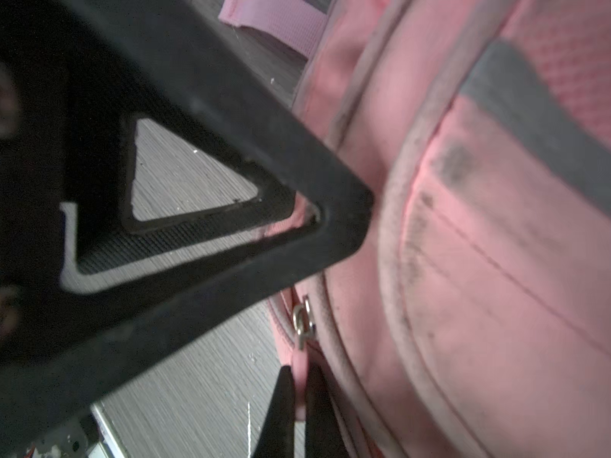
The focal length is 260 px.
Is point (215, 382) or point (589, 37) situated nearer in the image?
point (589, 37)

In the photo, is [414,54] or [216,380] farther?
[216,380]

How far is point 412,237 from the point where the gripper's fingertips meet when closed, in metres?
0.067

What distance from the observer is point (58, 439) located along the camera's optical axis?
8.67 inches

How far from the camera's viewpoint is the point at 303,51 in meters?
0.159

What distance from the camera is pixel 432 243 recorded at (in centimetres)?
5.5

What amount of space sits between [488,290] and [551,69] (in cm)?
3.8

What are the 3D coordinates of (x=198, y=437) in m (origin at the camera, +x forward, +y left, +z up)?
(0.186, 0.078, -0.142)

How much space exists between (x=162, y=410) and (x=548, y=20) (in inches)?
10.70

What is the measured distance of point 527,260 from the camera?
0.048 metres

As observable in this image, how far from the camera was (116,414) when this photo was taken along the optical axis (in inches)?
8.43

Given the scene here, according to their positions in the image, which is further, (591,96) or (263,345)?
(263,345)

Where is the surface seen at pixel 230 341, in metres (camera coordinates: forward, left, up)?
(0.177, 0.052, -0.073)

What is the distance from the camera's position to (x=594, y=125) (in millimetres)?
43

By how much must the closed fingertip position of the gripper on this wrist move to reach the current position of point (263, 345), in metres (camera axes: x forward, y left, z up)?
(0.074, 0.025, -0.021)

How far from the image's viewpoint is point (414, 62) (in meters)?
0.055

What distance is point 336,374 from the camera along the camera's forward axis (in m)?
0.083

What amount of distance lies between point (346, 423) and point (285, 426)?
2.9 centimetres

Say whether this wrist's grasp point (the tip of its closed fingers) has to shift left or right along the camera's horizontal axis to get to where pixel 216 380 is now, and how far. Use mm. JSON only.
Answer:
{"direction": "left", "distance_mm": 60}

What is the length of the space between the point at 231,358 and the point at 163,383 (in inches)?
2.69

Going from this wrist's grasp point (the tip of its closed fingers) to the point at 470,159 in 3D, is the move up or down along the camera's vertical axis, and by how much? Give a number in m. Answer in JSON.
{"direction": "up", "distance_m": 0.063}

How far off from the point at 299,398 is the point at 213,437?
0.502 ft

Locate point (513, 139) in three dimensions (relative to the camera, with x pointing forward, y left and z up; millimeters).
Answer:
(47, -37, 15)

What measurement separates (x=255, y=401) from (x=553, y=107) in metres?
0.194

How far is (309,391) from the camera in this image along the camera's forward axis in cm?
7.7
